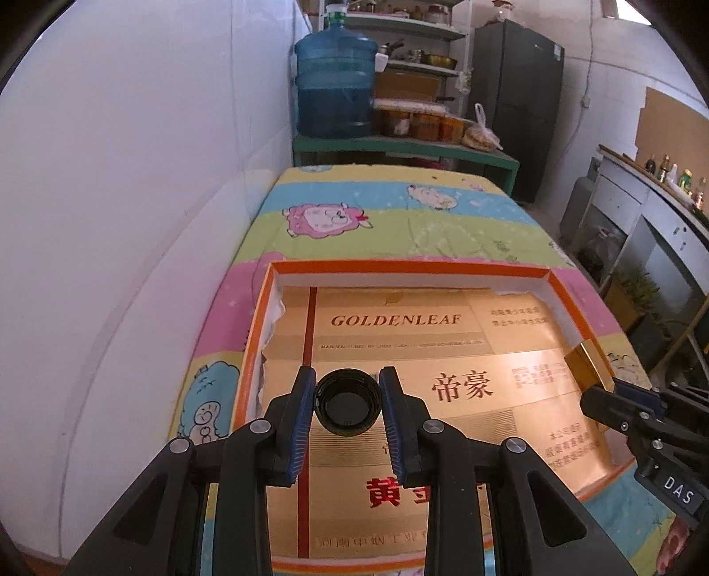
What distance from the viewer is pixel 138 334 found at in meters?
0.140

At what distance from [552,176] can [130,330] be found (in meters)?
2.507

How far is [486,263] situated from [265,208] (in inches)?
13.04

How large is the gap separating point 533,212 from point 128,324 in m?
2.397

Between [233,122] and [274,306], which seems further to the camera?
[233,122]

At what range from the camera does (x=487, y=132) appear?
2.492ft

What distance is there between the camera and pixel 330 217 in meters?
0.371

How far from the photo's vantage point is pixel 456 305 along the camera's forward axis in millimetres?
247

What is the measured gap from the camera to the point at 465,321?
0.232 metres

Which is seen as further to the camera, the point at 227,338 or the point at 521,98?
the point at 521,98

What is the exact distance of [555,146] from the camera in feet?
4.695

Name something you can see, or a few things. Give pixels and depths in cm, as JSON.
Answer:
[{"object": "orange tray", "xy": [558, 286], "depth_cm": 23.6}, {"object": "cartoon-print cloth", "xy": [399, 222], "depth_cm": 36.6}, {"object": "black bottle cap", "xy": [348, 409], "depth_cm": 11.8}]

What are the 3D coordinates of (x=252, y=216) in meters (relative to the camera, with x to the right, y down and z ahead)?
(-0.151, -0.136, 0.393)

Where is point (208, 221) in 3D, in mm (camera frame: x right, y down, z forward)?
(-146, -85, 248)

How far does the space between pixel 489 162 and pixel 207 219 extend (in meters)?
0.943

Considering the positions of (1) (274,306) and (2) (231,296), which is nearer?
(1) (274,306)

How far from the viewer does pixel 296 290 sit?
10.02 inches

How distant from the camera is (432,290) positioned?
0.849 feet
